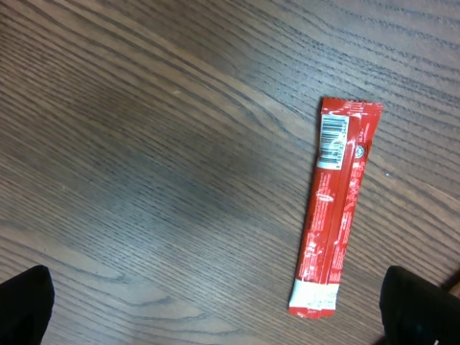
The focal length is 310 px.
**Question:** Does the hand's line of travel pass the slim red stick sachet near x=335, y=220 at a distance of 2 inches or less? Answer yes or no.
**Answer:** no

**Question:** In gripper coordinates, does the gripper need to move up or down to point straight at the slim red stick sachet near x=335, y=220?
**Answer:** down

